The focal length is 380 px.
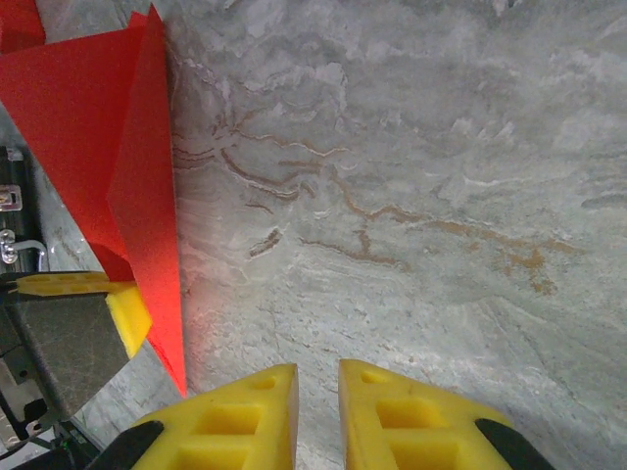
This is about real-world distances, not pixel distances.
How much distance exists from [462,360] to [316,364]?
2.47 inches

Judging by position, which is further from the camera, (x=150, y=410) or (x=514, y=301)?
(x=150, y=410)

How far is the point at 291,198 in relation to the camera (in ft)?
0.498

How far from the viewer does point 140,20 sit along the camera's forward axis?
0.667 ft

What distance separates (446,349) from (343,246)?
4.8 centimetres

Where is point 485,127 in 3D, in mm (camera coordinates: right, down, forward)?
(45, -28, 100)

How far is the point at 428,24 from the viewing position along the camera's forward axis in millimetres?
105

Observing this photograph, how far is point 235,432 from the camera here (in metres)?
0.073

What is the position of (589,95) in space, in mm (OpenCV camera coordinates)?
(61, -31, 84)

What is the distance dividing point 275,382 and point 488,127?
8.2 centimetres

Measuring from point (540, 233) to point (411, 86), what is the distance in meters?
0.054

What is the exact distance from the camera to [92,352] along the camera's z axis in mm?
171

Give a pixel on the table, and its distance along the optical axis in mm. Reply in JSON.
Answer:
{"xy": [441, 196], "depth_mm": 110}

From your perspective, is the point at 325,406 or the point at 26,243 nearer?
the point at 325,406

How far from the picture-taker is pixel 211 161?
0.185 meters

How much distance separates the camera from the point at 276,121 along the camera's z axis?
15.1 cm

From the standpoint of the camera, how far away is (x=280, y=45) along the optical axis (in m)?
0.144

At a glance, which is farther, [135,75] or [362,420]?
[135,75]
